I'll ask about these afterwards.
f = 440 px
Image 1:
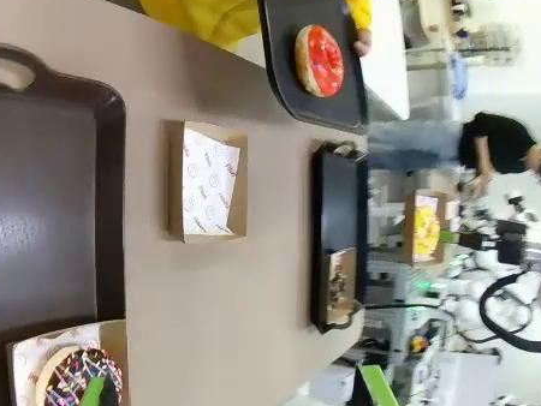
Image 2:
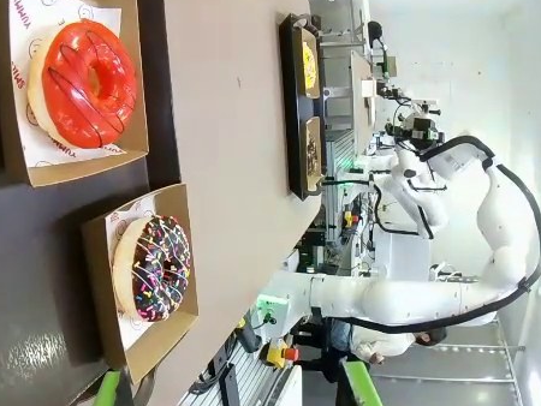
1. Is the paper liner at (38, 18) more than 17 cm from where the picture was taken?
yes
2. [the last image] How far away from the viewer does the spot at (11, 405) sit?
23.2 cm
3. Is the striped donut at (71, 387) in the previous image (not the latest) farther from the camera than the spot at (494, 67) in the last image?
no
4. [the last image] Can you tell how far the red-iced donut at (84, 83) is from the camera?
25.6 cm
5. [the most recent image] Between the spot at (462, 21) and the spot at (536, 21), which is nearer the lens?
the spot at (536, 21)
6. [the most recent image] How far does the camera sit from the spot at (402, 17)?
455.5 cm
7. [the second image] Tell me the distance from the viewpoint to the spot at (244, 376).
108.3 cm
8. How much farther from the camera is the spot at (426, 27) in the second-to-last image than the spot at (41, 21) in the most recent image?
380.2 cm
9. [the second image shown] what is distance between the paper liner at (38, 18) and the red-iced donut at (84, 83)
6.5 cm
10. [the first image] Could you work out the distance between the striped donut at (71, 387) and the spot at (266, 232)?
42.0 cm
